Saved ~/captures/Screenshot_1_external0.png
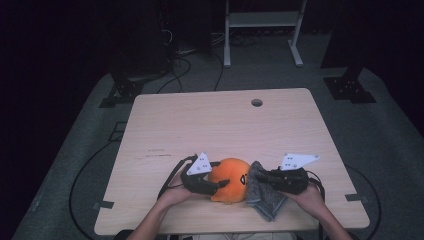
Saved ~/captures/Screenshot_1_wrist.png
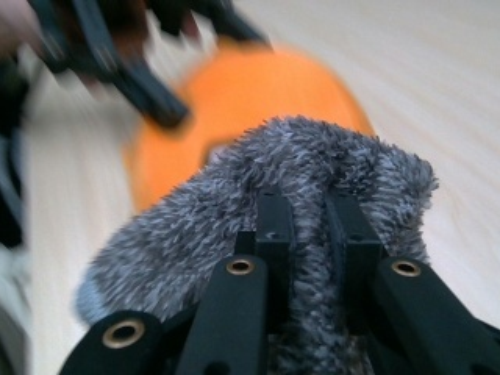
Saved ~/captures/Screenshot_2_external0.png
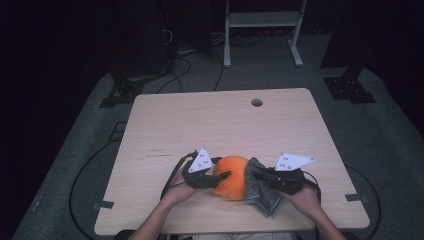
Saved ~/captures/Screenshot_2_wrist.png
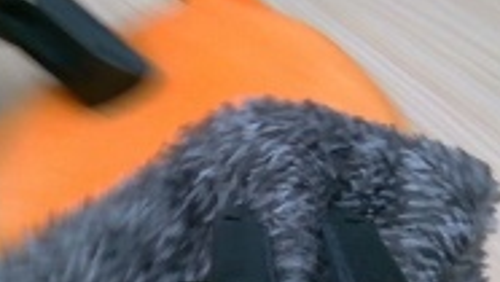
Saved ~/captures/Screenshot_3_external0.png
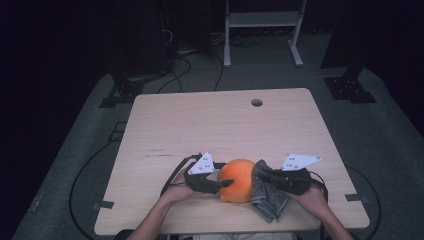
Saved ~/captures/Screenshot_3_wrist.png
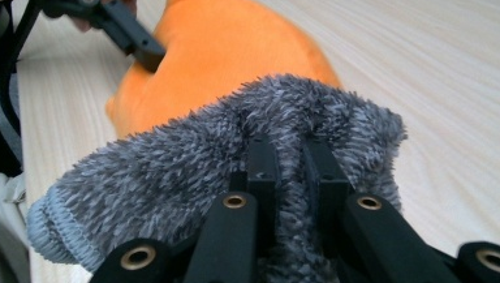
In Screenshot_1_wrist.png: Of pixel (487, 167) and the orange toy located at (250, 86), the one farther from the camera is pixel (487, 167).
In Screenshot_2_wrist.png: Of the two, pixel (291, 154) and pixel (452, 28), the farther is pixel (452, 28).
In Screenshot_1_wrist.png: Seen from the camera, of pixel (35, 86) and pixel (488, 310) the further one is pixel (35, 86).
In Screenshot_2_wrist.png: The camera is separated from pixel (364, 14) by 37.3cm.
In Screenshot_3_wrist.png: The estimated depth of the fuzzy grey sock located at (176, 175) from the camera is 9.4cm.
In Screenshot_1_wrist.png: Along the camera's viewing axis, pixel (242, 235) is 9.0cm out.
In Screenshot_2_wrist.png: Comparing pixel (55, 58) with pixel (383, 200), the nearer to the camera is pixel (383, 200).
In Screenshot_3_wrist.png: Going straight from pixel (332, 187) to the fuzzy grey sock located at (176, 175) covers 5.0cm.
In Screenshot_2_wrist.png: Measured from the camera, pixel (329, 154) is 12.4cm away.
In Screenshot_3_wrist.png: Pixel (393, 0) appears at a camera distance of 35.5cm.
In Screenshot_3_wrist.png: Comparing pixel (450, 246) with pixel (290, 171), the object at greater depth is pixel (450, 246).
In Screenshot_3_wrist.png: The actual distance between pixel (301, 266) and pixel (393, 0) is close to 39.2cm.
